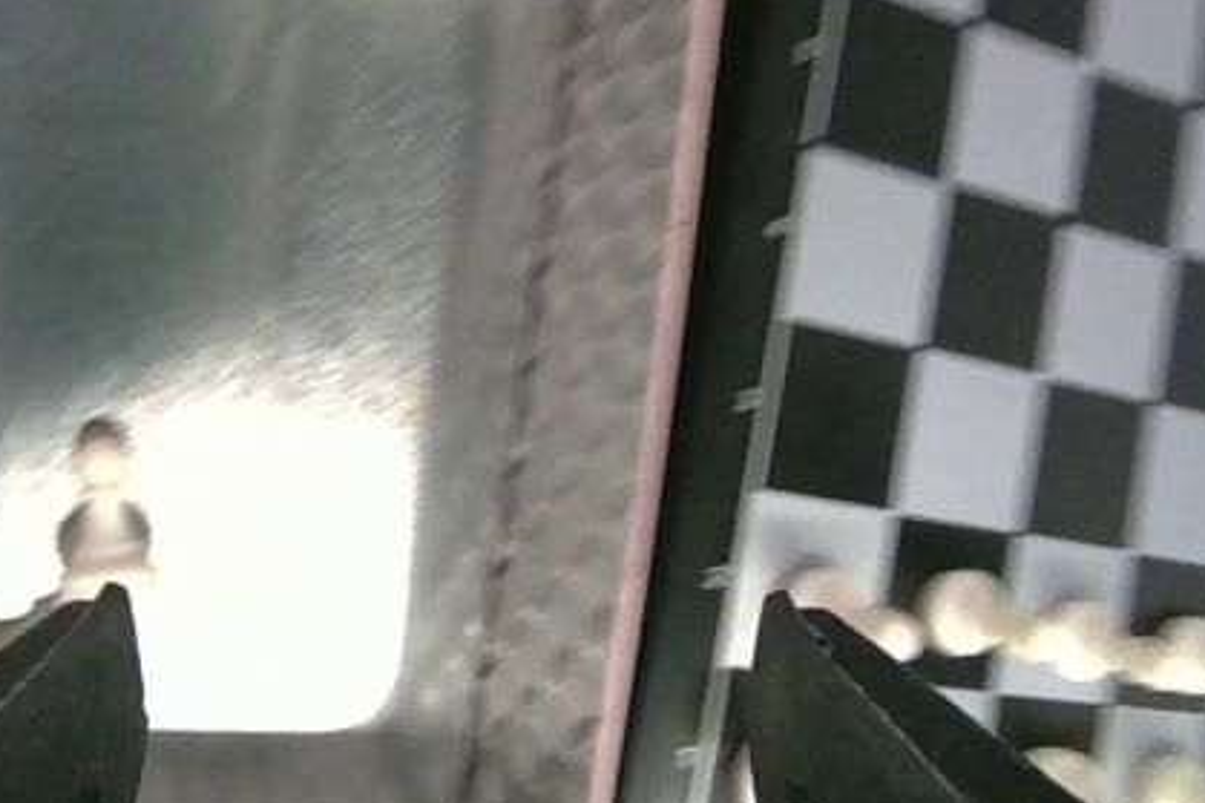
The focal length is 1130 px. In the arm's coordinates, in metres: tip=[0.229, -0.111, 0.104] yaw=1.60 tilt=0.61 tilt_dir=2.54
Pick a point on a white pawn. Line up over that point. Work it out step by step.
White pawn: at (102, 510)
Going straight down, the gripper lands at: (236, 499)
Gap right in the image ≈ -0.021 m
Gap up in the image ≈ 0.000 m
Image right, in the arm's axes = (cos(yaw), sin(yaw)) = (cos(1.60), sin(1.60)) = (-0.029, 1.000)
Image up, in the arm's axes = (-sin(yaw), cos(yaw)) = (-1.000, -0.029)
Move = gap right × image right + gap up × image up = -0.021 × (-0.029, 1.000) + 0.000 × (-1.000, -0.029) = (0.001, -0.021) m
Goal = tip + move = (0.229, -0.111) + (0.001, -0.021) = (0.230, -0.132) m
Distance to move = √(0.001² + (-0.021)²) = 0.021 m
Already lined up (within 0.02 m)? 0.021 ≥ 0.02, so no
